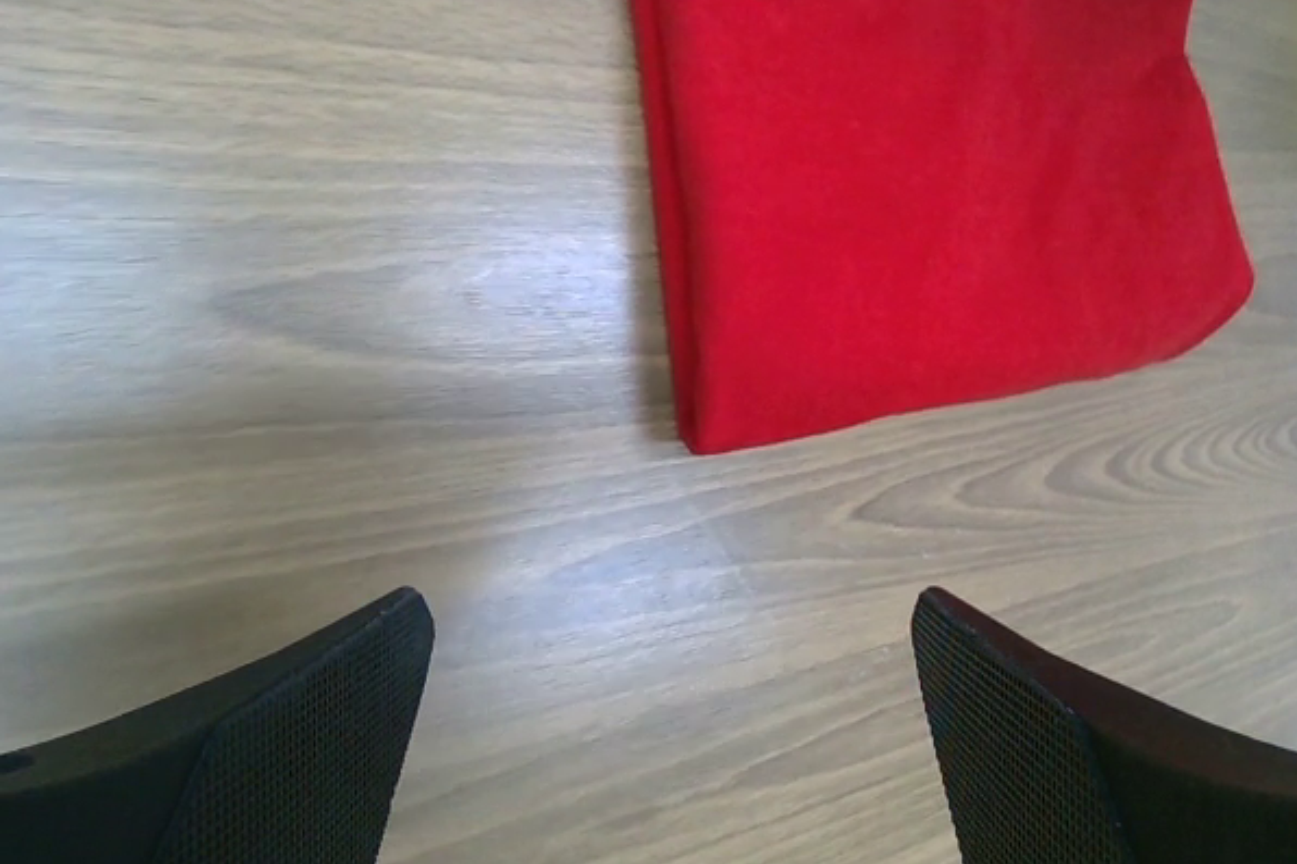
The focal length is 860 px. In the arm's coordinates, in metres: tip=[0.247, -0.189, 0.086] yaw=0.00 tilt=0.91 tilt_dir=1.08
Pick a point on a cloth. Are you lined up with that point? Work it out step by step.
Cloth: at (941, 190)
Where the gripper would land, going straight down: (526, 551)
Error right in the picture: about 0.111 m
Error up in the picture: about 0.094 m
Picture right, in the arm's axes = (cos(yaw), sin(yaw)) = (cos(0.00), sin(0.00)) = (1.000, 0.000)
Picture up, in the arm's axes = (-sin(yaw), cos(yaw)) = (0.000, 1.000)
Move = error right * picture right + error up * picture up = 0.111 * (1.000, 0.000) + 0.094 * (0.000, 1.000) = (0.111, 0.094) m
Goal = tip + move = (0.247, -0.189) + (0.111, 0.094) = (0.358, -0.095) m
Length of the move = sqrt(0.111^2 + 0.094^2) = 0.145 m
Lined up (within 0.02 m)? 0.145 >= 0.02, so no
